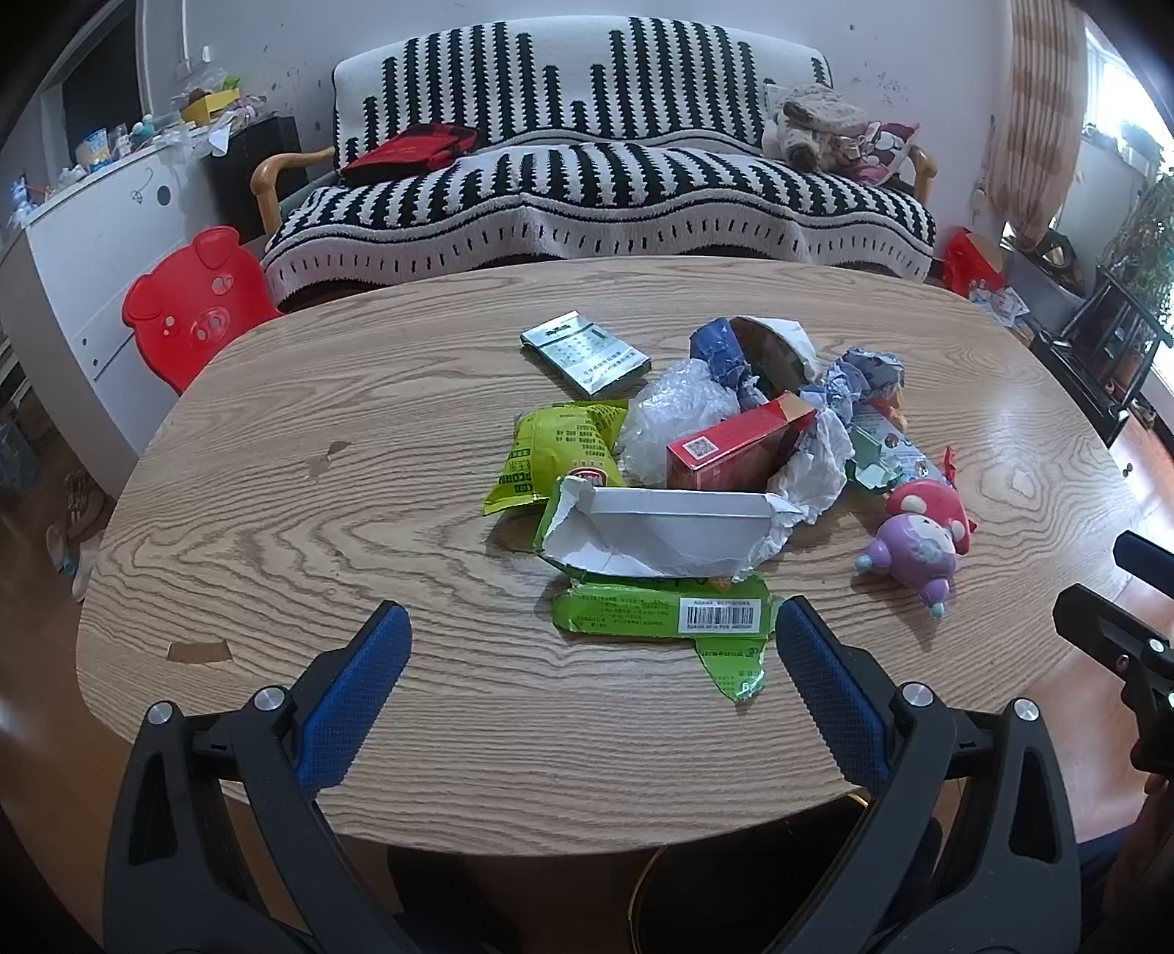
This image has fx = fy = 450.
(1) When the silver pack is moved to the purple-and-red toy, is the motion up or down in the image?
Solution: down
(2) For the flattened green carton at [660, 613] to end up at the purple-and-red toy, does it shift right or left?
Solution: right
(3) where is the torn white box at [660, 525] relative to the silver pack at [585, 354] in camera left/right, up/down, forward/back terms?
Solution: right: 0.036 m, down: 0.116 m and back: 0.129 m
(4) Which horizontal direction in the frame leads the red box at [737, 444] to the purple-and-red toy?
Solution: right
(5) Is the torn white box at [660, 525] too broad to fit between fingers with a 0.09 m opening?
Solution: no
(6) Vertical direction only, in the image: which way is the yellow-green snack bag at [555, 448] from the flattened green carton at [660, 613], up or down?
Solution: up
